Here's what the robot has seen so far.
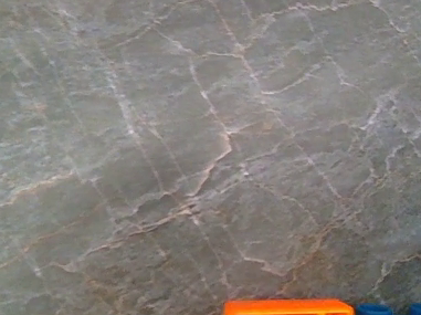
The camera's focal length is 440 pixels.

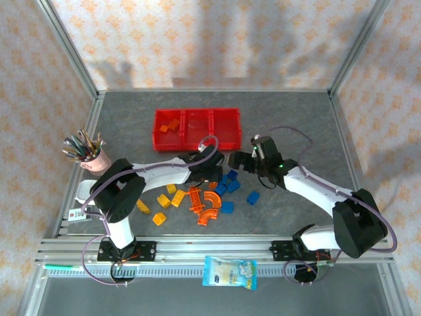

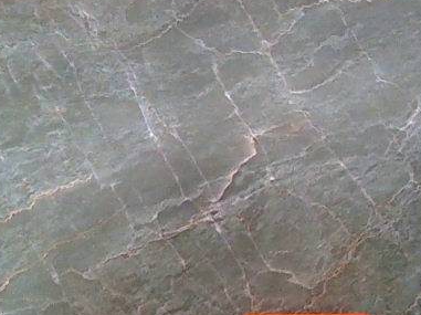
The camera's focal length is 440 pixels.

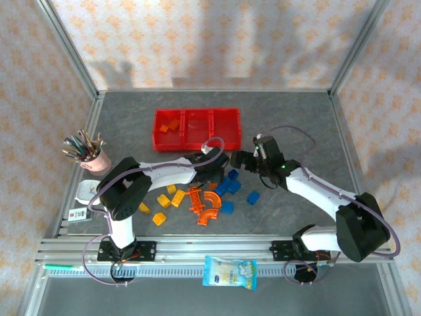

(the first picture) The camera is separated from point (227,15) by 122 mm.
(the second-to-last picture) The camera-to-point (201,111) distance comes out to 112 mm.
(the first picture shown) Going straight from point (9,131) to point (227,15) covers 65 mm.
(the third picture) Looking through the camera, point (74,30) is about 114 mm away.
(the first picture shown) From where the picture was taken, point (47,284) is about 110 mm away.
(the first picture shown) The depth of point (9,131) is 113 mm.
